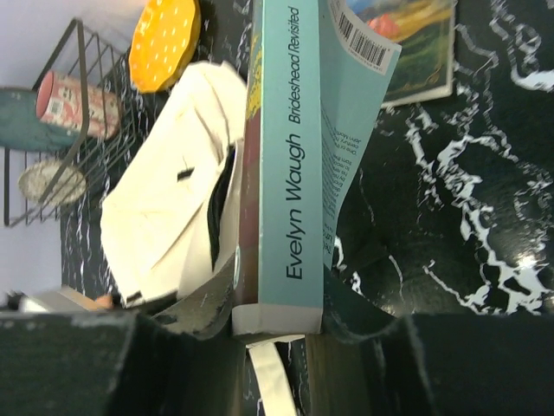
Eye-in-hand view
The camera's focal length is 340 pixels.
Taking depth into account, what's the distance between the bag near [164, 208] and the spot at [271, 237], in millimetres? 428 millimetres
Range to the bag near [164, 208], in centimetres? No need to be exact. 48 centimetres
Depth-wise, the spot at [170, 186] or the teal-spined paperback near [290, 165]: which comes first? The teal-spined paperback near [290, 165]
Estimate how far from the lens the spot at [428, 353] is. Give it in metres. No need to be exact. 0.03 metres
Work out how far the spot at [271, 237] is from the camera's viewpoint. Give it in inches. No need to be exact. 3 inches
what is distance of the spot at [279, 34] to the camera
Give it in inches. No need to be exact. 4 inches
